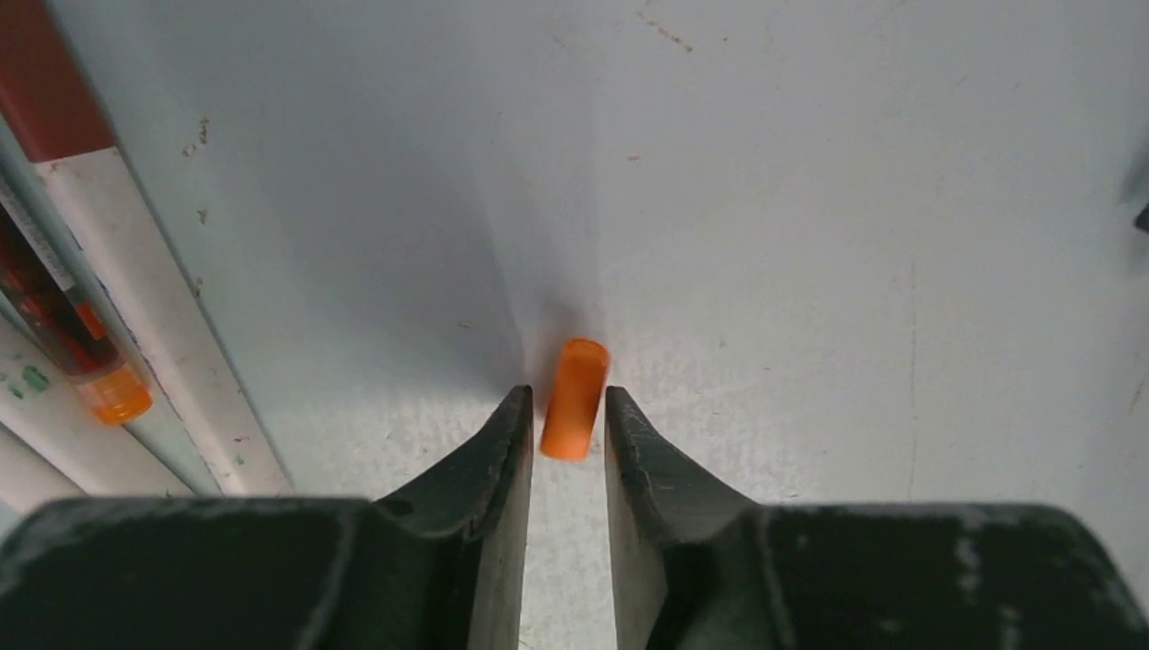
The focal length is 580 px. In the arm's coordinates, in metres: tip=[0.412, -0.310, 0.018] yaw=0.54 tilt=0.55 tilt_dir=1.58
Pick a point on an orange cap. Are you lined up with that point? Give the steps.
Orange cap: pixel (584, 359)
Spot straight below the gripper: (569, 395)
Error right in the picture ≈ 0.004 m
Error up in the picture ≈ 0.012 m
Picture right, in the arm's axes = (cos(yaw), sin(yaw)) = (cos(0.54), sin(0.54)) = (0.858, 0.514)
Picture up, in the arm's axes = (-sin(yaw), cos(yaw)) = (-0.514, 0.858)
Move = error right × picture right + error up × picture up = 0.004 × (0.858, 0.514) + 0.012 × (-0.514, 0.858) = (-0.003, 0.012) m
Goal = tip + move = (0.412, -0.310) + (-0.003, 0.012) = (0.409, -0.298) m
Distance to move = √((-0.003)² + 0.012²) = 0.012 m
Lined up (within 0.02 m)? 0.012 < 0.02, so yes
